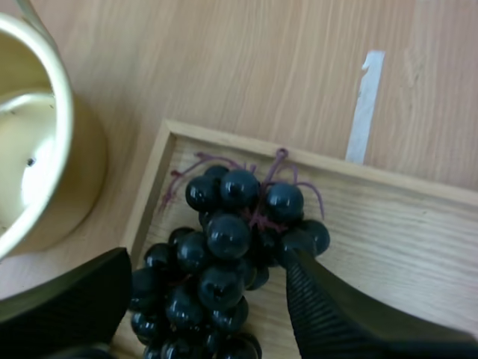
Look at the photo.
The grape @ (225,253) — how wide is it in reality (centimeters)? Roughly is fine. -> approx. 2 centimeters
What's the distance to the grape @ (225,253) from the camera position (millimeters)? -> approx. 133 millimeters
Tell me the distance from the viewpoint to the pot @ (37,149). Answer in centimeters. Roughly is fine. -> approx. 23 centimeters
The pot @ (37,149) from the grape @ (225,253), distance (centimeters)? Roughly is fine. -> approx. 19 centimeters
